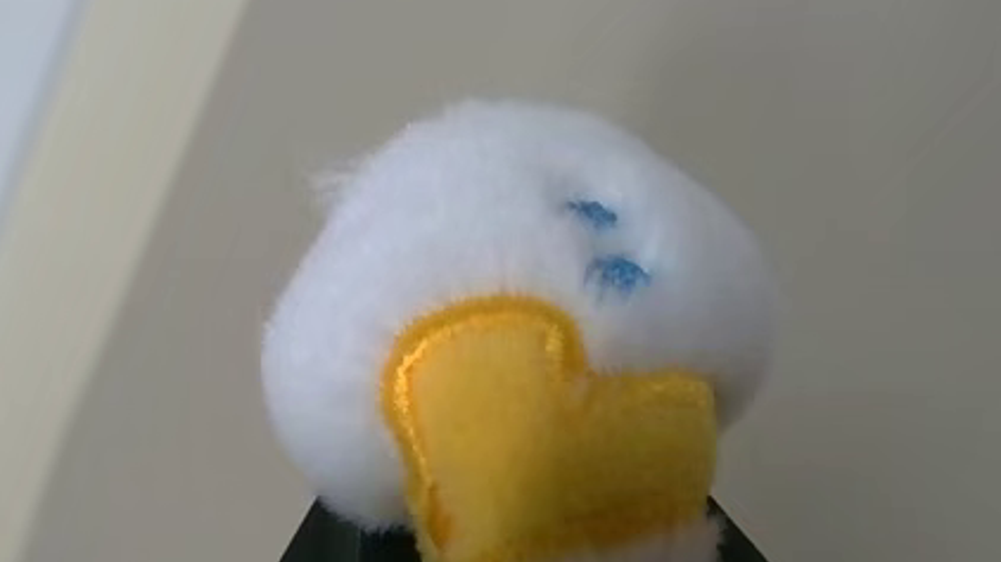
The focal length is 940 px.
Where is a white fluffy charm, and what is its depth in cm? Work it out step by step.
Pixel: (520, 330)
Endpoints: (271, 412), (705, 515)
Span in pixels = √((705 − 271)² + (515 − 412)²) = 446 px
Real span ≈ 3.1 cm
Distance = focal length × real span ÷ span in pixels = 940 × 3.1 ÷ 446 = 6.5 cm
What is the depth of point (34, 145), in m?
0.552
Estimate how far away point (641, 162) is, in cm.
7.1
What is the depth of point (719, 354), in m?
0.067
